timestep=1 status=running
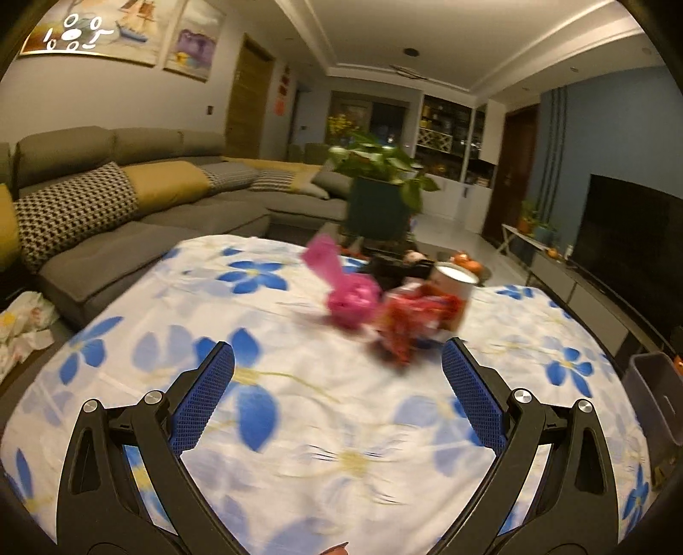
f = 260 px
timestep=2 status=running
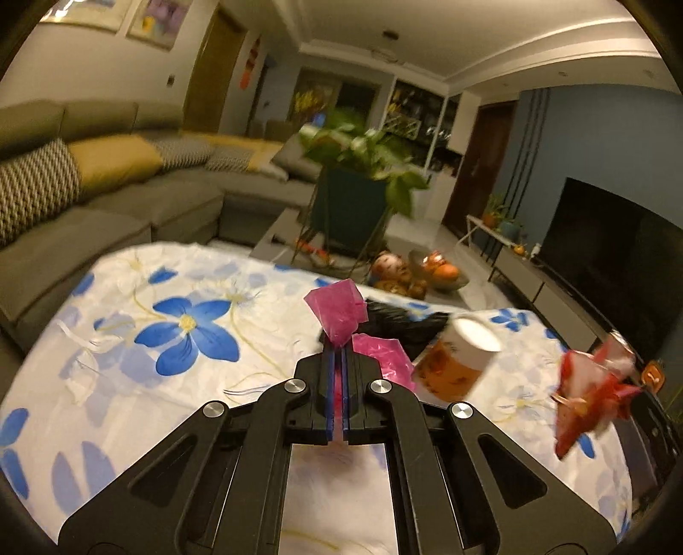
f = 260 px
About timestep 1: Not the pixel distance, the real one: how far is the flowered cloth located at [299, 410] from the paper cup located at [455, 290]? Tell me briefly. Best guess: 20.3 cm.
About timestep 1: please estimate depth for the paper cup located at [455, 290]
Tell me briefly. 27.0 cm, roughly.
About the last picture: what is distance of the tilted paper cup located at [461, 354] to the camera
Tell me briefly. Depth: 18.9 cm.
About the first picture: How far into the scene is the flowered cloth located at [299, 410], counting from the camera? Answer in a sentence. It's roughly 17.5 cm from the lens.
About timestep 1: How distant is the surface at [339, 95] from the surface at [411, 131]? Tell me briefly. ~160.9 cm
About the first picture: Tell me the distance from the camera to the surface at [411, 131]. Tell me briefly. Approximately 437.7 cm.
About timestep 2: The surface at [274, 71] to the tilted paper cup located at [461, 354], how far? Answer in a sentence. They're about 543.9 cm apart.
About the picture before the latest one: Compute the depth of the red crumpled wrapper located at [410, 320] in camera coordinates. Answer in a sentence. I'd estimate 23.6 cm.
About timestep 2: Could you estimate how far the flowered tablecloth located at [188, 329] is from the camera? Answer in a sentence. I'd estimate 19.5 cm.
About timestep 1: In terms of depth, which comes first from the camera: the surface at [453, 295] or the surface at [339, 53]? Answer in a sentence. The closer one is the surface at [453, 295].
